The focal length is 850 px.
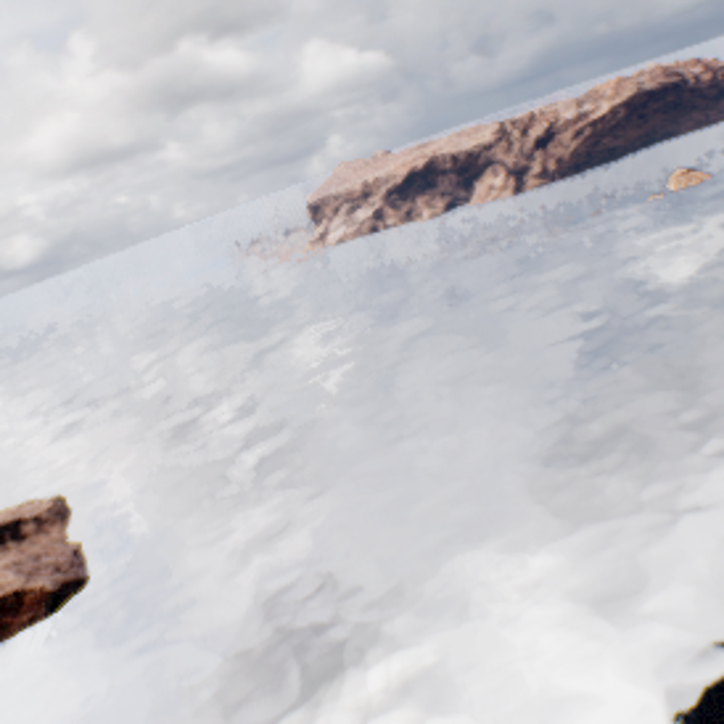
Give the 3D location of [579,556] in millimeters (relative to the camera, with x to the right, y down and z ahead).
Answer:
(12123, 10828, 53162)

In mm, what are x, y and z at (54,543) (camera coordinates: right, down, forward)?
(-29398, 16711, 79479)

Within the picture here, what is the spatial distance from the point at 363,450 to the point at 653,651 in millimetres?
36837

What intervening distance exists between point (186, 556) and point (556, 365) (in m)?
37.6

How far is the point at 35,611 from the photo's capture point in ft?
219

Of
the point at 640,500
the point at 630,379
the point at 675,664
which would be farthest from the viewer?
the point at 630,379

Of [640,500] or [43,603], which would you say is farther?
[43,603]

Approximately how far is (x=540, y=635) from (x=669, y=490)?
1464 cm

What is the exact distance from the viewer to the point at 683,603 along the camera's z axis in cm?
4678

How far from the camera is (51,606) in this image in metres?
67.3

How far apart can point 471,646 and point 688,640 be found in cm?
1066

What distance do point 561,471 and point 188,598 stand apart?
92.0 feet

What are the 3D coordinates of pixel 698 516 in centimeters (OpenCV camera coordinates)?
(1881, 840, 5317)

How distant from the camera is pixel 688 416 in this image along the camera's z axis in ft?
213

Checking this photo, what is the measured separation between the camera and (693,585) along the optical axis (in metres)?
47.8

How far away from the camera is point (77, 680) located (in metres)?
57.3

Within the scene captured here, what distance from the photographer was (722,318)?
79765mm

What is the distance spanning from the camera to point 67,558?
7432 centimetres

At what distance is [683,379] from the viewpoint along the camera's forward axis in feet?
232

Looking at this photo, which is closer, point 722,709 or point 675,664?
point 722,709

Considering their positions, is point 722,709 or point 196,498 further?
point 196,498

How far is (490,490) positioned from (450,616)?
1408 centimetres

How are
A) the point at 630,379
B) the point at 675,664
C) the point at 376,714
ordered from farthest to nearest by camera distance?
the point at 630,379 > the point at 376,714 > the point at 675,664
